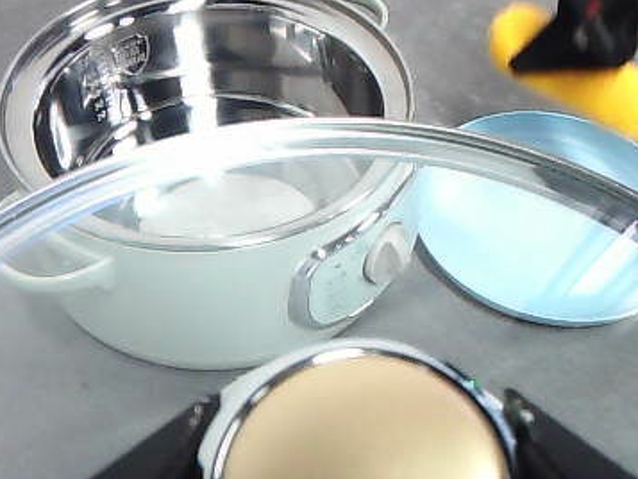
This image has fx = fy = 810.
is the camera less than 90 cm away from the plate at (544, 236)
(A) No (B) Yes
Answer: (B) Yes
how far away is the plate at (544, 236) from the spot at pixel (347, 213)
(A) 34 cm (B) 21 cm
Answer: (B) 21 cm
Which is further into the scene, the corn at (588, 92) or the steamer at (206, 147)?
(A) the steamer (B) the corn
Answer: (B) the corn
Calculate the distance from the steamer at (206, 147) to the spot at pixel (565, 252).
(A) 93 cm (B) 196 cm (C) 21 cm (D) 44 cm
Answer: (D) 44 cm
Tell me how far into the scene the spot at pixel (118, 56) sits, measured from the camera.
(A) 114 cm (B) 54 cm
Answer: (B) 54 cm
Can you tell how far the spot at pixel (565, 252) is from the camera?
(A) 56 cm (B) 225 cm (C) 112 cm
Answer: (A) 56 cm
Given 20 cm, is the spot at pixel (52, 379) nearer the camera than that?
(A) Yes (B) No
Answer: (B) No
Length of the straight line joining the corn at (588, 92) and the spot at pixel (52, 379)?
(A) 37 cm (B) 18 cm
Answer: (A) 37 cm
